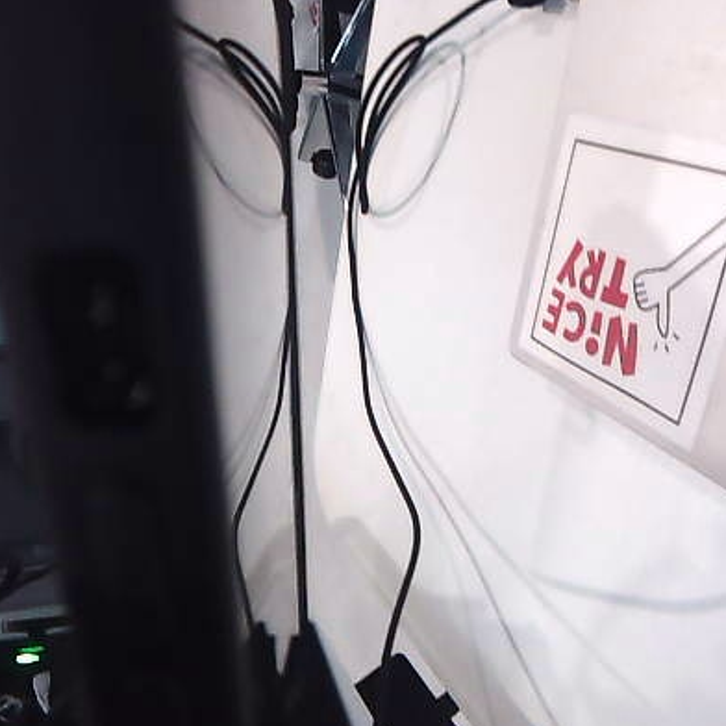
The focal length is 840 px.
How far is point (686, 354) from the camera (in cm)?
25.8
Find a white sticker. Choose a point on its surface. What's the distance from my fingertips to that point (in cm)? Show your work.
Where the fingertips would meet: at (252, 662), depth ≈ 9.6 cm
White sticker: at (639, 267), depth ≈ 27.4 cm
Forward = object depth − fingertip depth = 27.4 − 9.6 = 17.8 cm
Right of the fingertips ≈ 10.9 cm
Down from the fingertips ≈ -5.9 cm
Distance = √(forward² + right² + down²) = √(17.8² + 10.9² + (-5.9)²) = 21.7 cm
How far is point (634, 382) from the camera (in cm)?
27.8
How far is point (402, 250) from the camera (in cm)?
45.4
